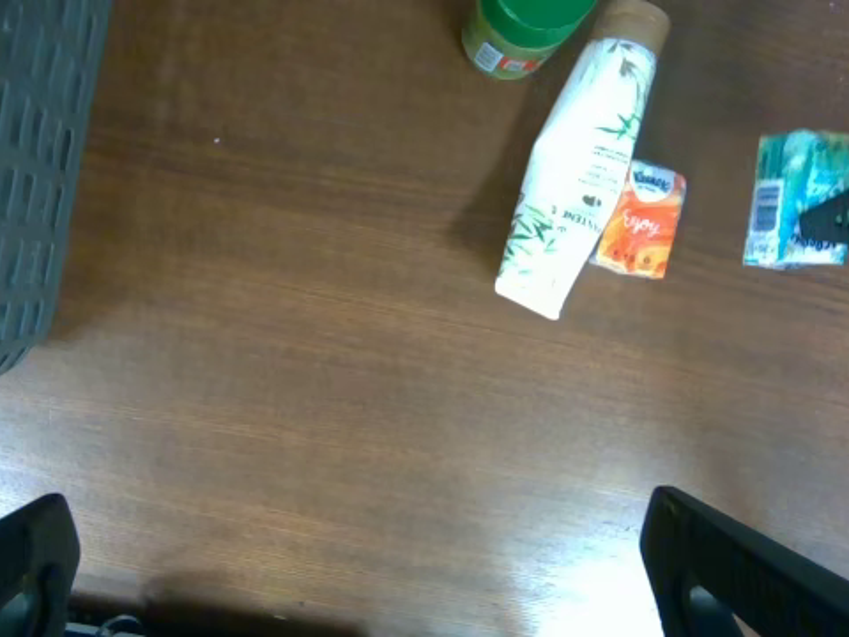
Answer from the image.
From the jaws, how far left or right is the tube? right: 5.9 inches
how far forward must the claw go to be level with the tube 13.0 inches
What vertical jog, in the end effector's frame, puts the fingertips in line with the tube? up: 0.6 inches
